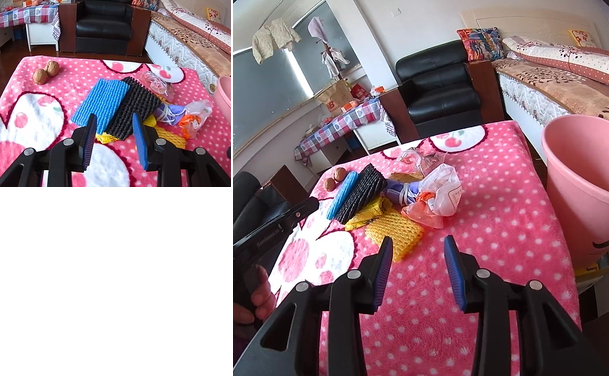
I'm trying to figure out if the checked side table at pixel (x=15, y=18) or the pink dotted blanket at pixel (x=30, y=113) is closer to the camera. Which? The pink dotted blanket.
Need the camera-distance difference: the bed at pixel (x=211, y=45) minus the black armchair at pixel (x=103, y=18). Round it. -0.57 m.
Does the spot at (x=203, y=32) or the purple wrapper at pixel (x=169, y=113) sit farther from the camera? The spot at (x=203, y=32).
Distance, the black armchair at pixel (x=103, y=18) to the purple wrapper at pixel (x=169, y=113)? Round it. 1.35 m.
